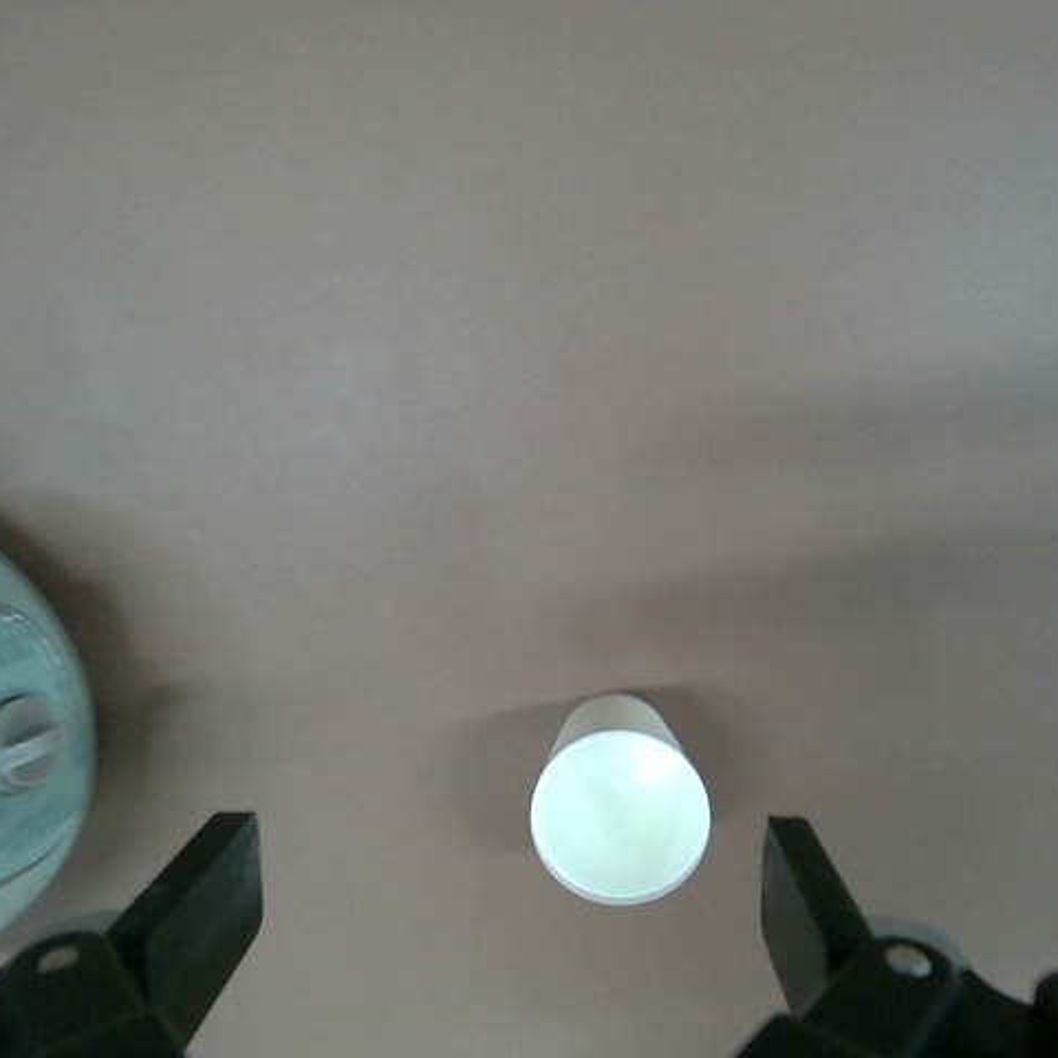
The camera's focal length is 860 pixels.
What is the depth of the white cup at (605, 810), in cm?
35.7
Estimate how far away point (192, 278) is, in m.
0.416
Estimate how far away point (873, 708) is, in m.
0.442
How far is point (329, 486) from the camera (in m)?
0.430
